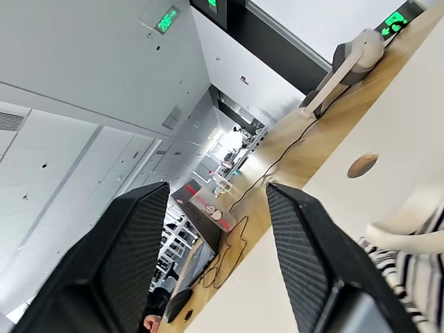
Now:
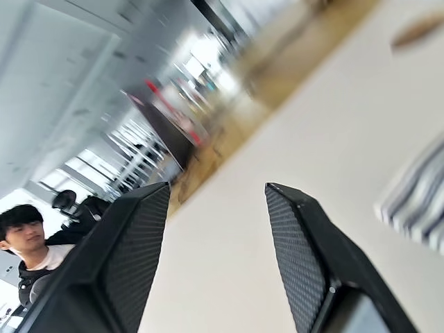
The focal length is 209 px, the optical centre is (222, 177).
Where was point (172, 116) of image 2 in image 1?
[206, 210]
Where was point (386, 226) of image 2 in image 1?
hidden
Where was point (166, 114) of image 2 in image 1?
[201, 208]
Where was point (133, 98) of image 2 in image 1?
[178, 201]
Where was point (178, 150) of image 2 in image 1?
[212, 238]
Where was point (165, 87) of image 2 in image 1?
[201, 189]
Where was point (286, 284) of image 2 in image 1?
on the gripper
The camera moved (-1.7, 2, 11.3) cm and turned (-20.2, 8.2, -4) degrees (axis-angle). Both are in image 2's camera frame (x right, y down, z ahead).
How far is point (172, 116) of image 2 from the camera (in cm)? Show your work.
Match in image 1: (206, 210)
Lens distortion: small
Corrected for the turn = (206, 210) rotated by (20.2, -8.2, 4) degrees = (175, 133)
Shift in y = 133 − 116 = 17 px
Pixels from centre = 133 − 177 = -44 px
Depth = (focal length × move down − pixels from centre × move ahead) / shift = (209 × 2 − (-44) × 11.3) / 17 = (418 − (-497.2)) / 17 = 915.2 / 17 = 53.8 cm
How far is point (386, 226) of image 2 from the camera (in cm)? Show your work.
Match in image 1: hidden, so can't triangulate
Depth ≈ 11.4 cm
